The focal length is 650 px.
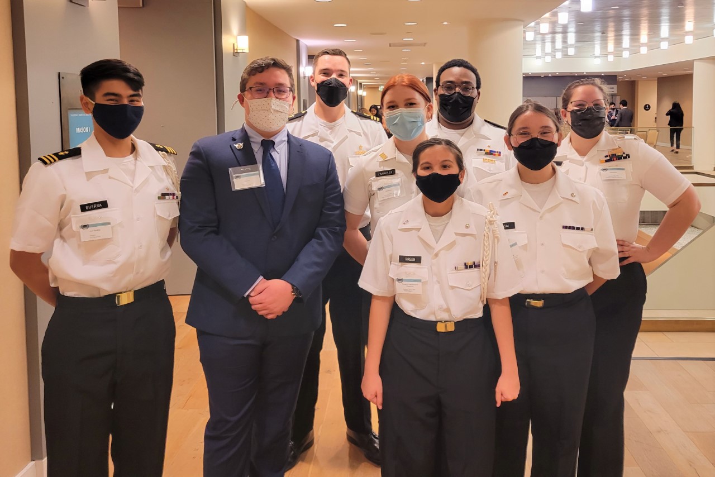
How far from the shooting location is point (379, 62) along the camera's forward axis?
19.6 meters

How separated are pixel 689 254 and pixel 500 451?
3.87 m

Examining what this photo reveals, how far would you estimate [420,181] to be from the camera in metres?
2.32

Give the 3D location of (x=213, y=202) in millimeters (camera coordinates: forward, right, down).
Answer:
(2430, -537, -134)

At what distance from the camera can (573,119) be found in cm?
275

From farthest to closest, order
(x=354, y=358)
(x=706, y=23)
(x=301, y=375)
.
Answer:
(x=706, y=23), (x=354, y=358), (x=301, y=375)

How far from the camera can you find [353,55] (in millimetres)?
16922

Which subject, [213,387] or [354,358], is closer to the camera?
[213,387]

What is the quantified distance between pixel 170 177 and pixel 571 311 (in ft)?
5.20

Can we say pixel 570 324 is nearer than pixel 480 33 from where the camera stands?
Yes

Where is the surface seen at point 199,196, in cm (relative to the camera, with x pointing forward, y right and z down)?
(242, -59, -16)

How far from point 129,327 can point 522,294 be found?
1.40 m

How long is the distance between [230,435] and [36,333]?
3.76 feet

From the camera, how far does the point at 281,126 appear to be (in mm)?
2516

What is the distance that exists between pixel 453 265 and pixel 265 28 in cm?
920

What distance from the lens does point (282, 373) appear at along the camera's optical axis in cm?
254

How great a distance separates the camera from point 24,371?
117 inches

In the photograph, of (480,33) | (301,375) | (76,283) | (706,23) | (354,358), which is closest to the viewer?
(76,283)

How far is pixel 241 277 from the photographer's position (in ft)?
7.75

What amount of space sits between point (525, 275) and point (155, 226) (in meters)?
1.35

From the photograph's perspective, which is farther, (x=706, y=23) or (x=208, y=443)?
(x=706, y=23)

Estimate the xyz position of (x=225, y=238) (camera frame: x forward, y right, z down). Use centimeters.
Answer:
(243, -49, 0)

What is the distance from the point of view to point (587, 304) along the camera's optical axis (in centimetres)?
243
